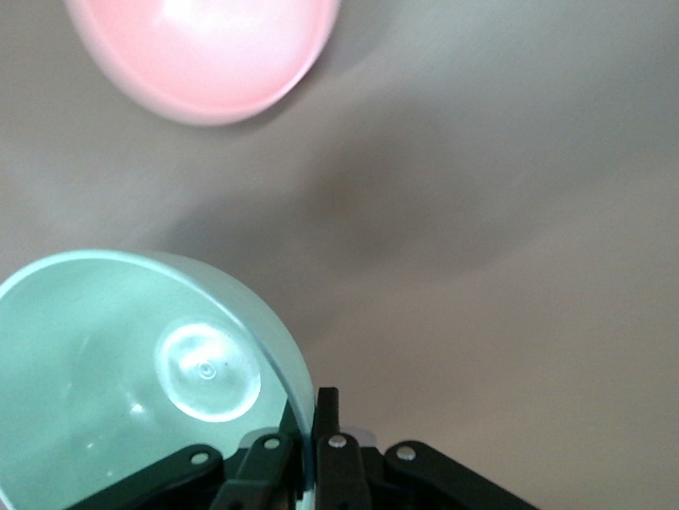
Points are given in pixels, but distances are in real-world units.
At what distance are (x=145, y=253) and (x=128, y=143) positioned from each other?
186mm

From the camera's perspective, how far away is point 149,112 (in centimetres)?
27.3

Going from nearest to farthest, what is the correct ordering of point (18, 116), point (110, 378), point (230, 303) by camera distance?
1. point (230, 303)
2. point (110, 378)
3. point (18, 116)

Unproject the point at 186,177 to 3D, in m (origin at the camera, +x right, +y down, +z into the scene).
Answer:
(-0.111, -0.056, 0.290)

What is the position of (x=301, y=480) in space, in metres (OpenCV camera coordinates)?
(-0.013, 0.071, 0.130)

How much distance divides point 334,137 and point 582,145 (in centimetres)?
15.7

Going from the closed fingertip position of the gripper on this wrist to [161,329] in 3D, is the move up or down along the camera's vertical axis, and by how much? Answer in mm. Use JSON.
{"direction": "up", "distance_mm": 26}

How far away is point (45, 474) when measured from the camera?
16.0 cm

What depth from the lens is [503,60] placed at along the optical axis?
0.796ft

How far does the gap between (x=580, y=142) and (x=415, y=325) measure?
16.9 centimetres

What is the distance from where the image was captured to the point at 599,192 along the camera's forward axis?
0.873 feet

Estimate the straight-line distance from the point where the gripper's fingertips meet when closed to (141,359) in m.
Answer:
0.09

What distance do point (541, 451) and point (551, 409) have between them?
0.154 ft

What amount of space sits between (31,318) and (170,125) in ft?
0.55

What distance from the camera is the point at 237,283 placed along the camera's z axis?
0.16 metres

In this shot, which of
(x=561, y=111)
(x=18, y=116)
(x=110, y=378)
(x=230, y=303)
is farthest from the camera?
(x=18, y=116)

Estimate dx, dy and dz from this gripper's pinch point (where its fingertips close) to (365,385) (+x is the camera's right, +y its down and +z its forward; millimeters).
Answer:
(31, 49, 185)

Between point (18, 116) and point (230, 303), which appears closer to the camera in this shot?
point (230, 303)

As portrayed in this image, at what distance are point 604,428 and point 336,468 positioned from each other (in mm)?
341

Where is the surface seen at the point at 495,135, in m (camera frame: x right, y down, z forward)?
(0.098, -0.077, 0.259)

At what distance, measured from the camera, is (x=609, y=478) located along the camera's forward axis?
36.3cm

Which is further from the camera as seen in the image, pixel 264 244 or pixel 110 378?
pixel 264 244

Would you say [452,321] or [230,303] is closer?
[230,303]

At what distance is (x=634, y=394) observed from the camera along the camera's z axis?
32.7cm

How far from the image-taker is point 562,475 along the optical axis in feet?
1.20

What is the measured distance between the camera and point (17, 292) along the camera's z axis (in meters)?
0.14

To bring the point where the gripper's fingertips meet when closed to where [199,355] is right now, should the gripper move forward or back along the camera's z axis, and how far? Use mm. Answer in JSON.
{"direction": "forward", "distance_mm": 33}
